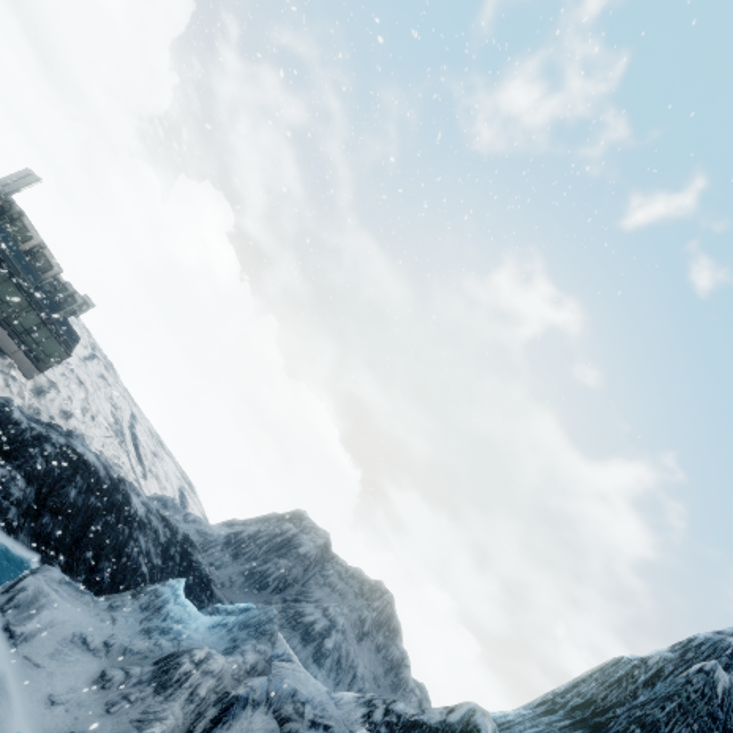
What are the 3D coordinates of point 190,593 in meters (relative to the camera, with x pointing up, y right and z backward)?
(-11.44, -8.88, -24.12)

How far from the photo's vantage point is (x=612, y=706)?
18.0 meters

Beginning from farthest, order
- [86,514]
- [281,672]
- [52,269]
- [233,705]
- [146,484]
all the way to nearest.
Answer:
1. [146,484]
2. [52,269]
3. [86,514]
4. [281,672]
5. [233,705]

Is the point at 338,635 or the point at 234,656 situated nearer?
the point at 234,656

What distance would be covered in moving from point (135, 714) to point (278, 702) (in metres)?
3.31

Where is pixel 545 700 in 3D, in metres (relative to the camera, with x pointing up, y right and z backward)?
(-13.49, 7.14, -19.72)

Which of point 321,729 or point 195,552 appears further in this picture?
point 195,552

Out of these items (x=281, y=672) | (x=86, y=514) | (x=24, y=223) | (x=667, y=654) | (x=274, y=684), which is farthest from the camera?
(x=24, y=223)

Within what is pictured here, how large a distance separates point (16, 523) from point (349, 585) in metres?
27.2

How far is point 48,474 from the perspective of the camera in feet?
53.8

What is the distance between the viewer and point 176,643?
1276cm

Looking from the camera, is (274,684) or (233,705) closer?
(233,705)

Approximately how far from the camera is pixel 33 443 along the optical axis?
16425 mm

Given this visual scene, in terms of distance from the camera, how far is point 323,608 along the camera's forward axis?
98.2ft

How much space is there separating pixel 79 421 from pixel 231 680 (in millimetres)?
27242

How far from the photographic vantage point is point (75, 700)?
10.0 meters

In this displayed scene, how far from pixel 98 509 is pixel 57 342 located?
1281 centimetres

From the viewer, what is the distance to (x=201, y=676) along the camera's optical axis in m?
11.3

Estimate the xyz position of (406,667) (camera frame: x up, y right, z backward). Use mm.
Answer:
(-22115, 2845, -35558)

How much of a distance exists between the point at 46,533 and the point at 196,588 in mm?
10991

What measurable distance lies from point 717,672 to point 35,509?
24069 millimetres

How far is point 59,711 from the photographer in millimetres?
9534

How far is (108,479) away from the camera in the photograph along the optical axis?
19.6 metres
